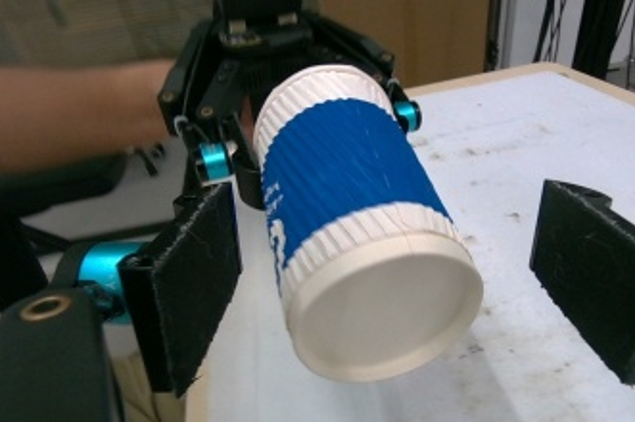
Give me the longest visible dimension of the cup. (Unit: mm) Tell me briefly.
The physical length of the cup comes to roughly 110 mm.

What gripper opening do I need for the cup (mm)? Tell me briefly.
A grasp on the cup requires a jaw opening of about 51 mm.

